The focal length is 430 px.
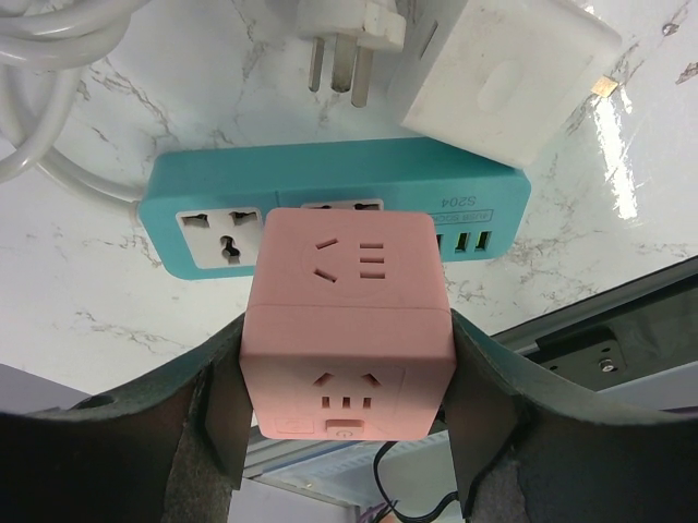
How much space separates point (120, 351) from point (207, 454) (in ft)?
0.791

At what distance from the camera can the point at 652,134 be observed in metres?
0.195

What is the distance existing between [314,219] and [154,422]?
89 mm

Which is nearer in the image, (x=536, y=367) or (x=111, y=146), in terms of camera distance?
(x=536, y=367)

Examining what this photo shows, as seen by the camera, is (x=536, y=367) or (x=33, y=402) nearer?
(x=536, y=367)

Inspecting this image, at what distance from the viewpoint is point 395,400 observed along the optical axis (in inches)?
4.93

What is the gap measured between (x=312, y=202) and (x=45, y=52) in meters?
0.093

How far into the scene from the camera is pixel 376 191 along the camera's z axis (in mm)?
169

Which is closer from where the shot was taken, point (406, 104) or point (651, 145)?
point (406, 104)

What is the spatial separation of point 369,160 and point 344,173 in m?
0.013

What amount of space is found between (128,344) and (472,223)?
23.7 centimetres

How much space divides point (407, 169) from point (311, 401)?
0.321 feet

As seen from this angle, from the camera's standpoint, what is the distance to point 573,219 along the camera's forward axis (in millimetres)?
231

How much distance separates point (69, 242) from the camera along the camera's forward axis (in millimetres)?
214

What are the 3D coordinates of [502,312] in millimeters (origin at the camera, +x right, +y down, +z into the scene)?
(100, 34, 292)

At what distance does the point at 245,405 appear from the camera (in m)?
0.117

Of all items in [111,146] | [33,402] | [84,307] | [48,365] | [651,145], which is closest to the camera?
[111,146]

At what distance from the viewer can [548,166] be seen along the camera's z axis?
0.203m

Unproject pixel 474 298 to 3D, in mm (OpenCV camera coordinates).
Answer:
(78, 23, 277)

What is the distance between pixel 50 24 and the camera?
4.54 inches

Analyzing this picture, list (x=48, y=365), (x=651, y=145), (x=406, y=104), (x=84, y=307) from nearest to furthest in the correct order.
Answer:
(x=406, y=104) < (x=651, y=145) < (x=84, y=307) < (x=48, y=365)

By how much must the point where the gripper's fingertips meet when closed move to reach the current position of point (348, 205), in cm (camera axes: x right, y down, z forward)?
(-0.1, -4.2, 2.3)

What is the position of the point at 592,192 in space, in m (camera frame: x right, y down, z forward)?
(0.122, -0.036, 0.218)

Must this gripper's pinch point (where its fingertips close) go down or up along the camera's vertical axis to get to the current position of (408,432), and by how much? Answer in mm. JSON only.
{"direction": "down", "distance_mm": 37}

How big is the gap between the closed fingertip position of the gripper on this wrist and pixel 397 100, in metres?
0.078

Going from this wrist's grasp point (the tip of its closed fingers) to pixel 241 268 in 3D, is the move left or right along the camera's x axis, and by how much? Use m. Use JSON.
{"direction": "left", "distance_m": 0.050}

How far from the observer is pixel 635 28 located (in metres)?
0.159
